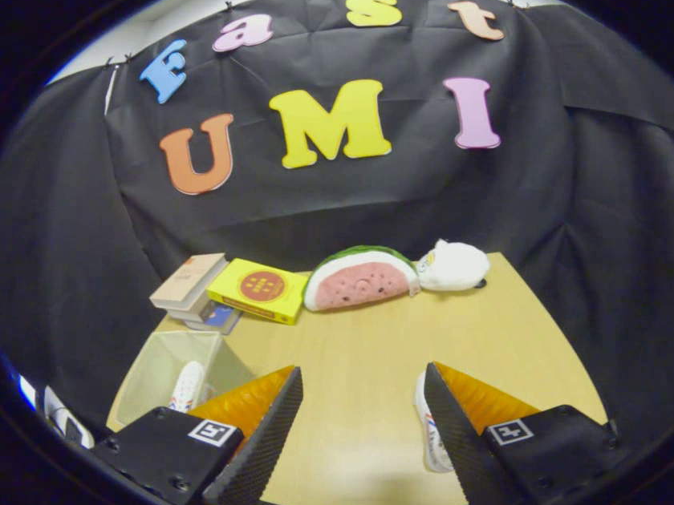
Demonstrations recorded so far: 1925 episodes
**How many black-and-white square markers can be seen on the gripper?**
Two markers

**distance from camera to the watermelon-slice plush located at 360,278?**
around 633 millimetres

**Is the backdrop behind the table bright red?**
No, it's black

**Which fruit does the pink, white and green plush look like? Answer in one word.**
Watermelon

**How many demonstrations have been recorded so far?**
1925 episodes

